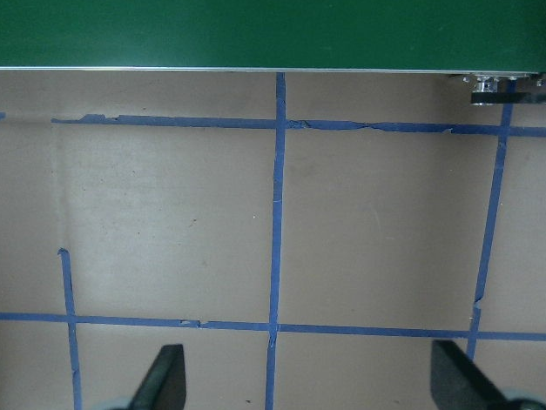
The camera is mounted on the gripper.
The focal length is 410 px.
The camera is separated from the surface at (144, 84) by 431 millimeters.
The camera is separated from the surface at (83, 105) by 438 millimeters.
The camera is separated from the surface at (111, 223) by 467 millimeters.
